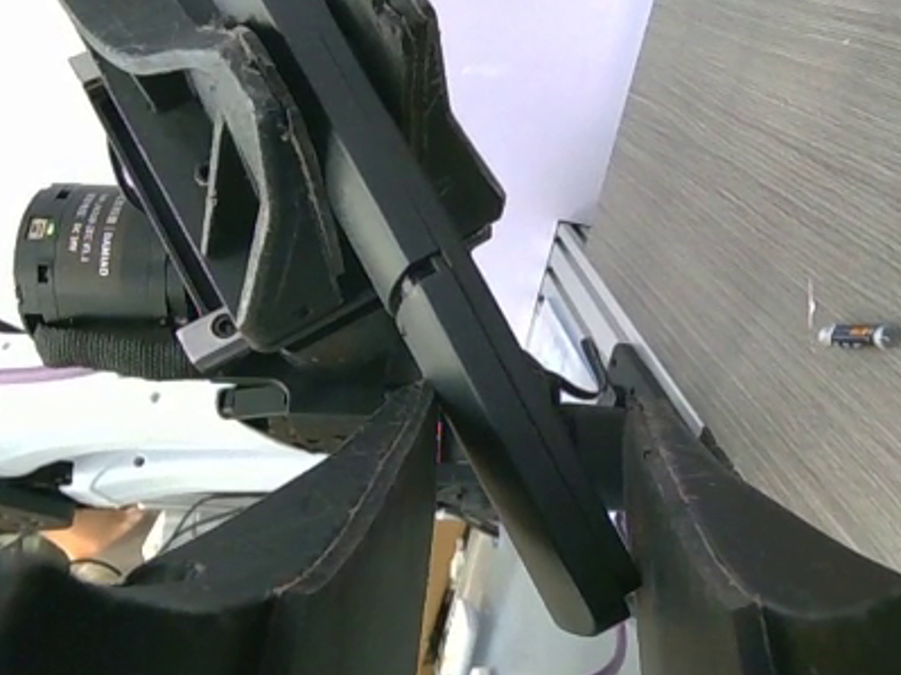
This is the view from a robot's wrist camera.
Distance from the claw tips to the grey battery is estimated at 10.1 inches.
